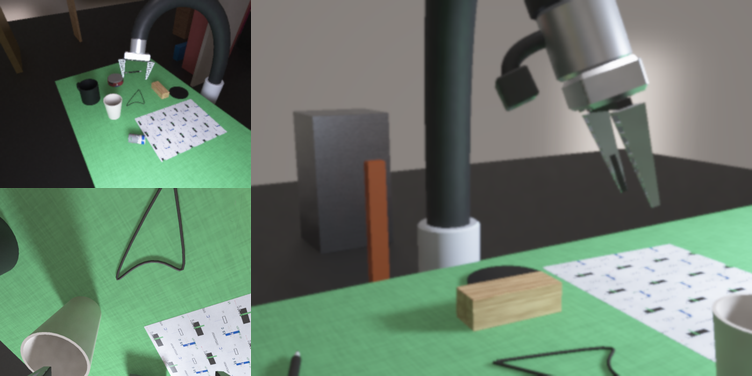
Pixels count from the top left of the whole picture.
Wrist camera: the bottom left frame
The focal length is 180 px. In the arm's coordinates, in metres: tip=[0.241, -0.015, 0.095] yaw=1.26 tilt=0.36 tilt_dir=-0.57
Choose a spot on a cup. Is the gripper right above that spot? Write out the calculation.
Cup: at (59, 350)
Going straight down, the gripper lands at: (143, 271)
Gap right in the picture ~ -0.103 m
Gap up in the picture ~ -0.094 m
Picture right, in the arm's axes = (cos(yaw), sin(yaw)) = (cos(1.26), sin(1.26)) = (0.306, 0.952)
Picture up, in the arm's axes = (-sin(yaw), cos(yaw)) = (-0.952, 0.306)
Move = gap right * picture right + gap up * picture up = -0.103 * (0.306, 0.952) + (-0.094) * (-0.952, 0.306) = (0.058, -0.127) m
Goal = tip + move = (0.241, -0.015) + (0.058, -0.127) = (0.299, -0.142) m
Length of the move = sqrt(0.058**2 + (-0.127)**2) = 0.140 m
Lined up (within 0.02 m)? 0.140 >= 0.02, so no
